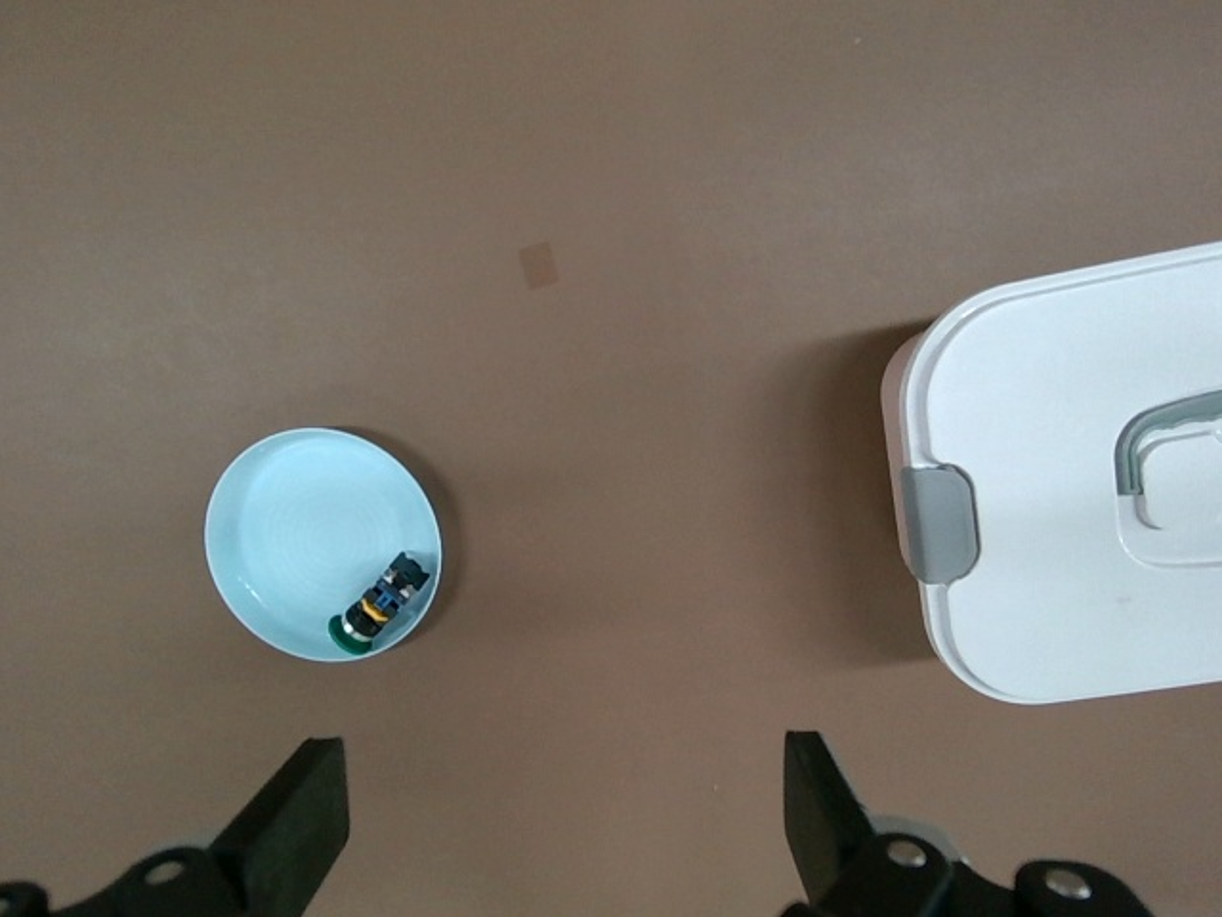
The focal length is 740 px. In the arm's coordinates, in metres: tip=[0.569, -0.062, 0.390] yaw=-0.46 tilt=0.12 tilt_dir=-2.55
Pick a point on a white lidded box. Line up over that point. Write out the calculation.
White lidded box: pixel (1070, 497)
Spot straight below the gripper: (634, 448)
Gap right in the image: about 0.237 m
Gap up in the image: about -0.002 m
Image right, in the arm's axes = (cos(yaw), sin(yaw)) = (cos(-0.46), sin(-0.46)) = (0.896, -0.444)
Image up, in the arm's axes = (-sin(yaw), cos(yaw)) = (0.444, 0.896)
Move = gap right * image right + gap up * image up = 0.237 * (0.896, -0.444) + (-0.002) * (0.444, 0.896) = (0.211, -0.107) m
Target = tip + move = (0.569, -0.062) + (0.211, -0.107) = (0.780, -0.169) m
Length of the move = sqrt(0.211^2 + (-0.107)^2) = 0.237 m
Lined up to begin with (within 0.02 m)? 0.237 >= 0.02, so no
